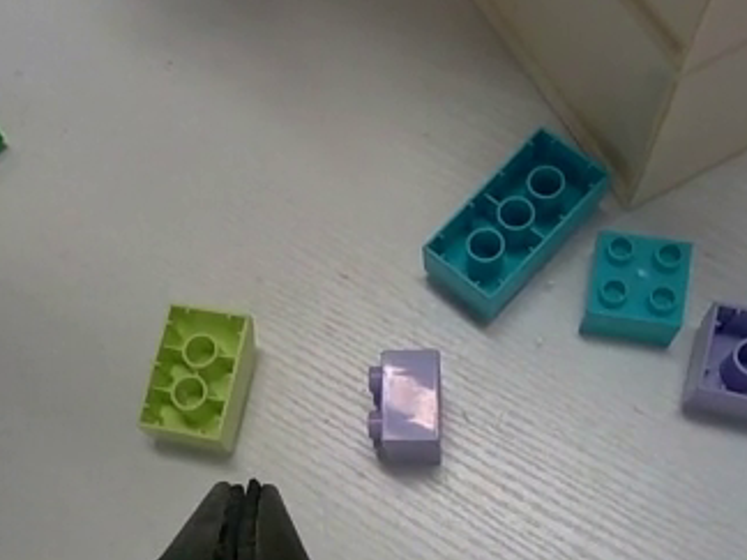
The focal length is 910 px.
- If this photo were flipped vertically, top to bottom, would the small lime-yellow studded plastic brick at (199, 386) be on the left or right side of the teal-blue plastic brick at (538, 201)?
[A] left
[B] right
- A
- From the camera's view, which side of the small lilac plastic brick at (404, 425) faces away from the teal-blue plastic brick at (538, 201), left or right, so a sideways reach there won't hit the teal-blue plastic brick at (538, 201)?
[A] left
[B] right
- A
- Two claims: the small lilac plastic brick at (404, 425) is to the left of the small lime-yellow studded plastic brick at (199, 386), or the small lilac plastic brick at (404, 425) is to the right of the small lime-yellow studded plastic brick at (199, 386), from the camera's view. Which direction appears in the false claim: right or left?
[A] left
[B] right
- A
